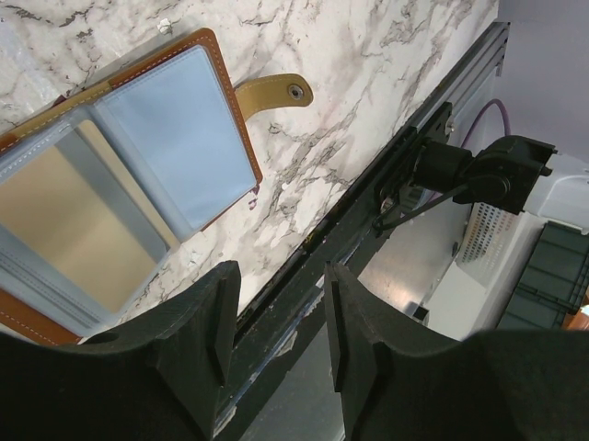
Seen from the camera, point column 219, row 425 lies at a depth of 344 millimetres.
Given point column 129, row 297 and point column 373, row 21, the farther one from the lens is point column 373, row 21.
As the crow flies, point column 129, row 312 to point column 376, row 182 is 309 millimetres.
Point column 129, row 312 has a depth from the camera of 221 millimetres.
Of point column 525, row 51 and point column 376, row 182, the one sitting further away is point column 525, row 51.
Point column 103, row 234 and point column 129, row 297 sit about 42 millimetres from each other.
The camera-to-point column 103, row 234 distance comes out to 173 millimetres.
